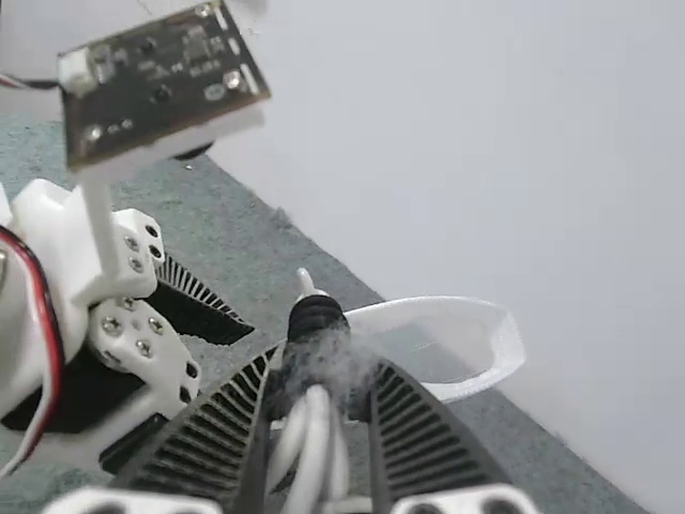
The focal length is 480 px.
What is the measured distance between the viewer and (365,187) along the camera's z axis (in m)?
0.556

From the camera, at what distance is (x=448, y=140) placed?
1.601 ft

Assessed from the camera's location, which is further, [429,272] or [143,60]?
[429,272]

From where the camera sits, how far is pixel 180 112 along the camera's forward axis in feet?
0.330

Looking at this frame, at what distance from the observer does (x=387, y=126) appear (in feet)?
1.724

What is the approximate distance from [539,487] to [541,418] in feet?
0.276

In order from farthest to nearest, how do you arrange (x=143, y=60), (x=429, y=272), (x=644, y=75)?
1. (x=429, y=272)
2. (x=644, y=75)
3. (x=143, y=60)

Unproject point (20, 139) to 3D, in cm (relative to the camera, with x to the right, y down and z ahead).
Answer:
(-38.4, -13.6, 55.8)

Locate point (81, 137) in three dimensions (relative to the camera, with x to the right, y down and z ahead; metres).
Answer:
(-0.056, -0.025, 0.100)

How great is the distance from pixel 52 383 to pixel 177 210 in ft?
1.522

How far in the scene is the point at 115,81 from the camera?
0.351 ft

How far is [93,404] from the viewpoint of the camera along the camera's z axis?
0.450 feet

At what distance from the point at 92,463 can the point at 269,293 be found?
35.3cm

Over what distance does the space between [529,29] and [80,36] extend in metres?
0.773

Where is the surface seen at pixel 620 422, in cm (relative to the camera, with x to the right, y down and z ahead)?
(24.8, 15.3, 45.0)

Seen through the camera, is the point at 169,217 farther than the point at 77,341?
Yes

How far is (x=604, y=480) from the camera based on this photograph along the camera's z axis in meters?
0.458

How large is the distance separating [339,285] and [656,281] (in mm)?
308

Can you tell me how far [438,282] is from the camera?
20.72 inches

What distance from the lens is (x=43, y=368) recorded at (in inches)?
4.85

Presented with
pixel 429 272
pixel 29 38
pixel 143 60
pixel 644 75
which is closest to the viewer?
pixel 143 60

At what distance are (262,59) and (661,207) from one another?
47.2cm

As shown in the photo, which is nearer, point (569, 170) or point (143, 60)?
point (143, 60)
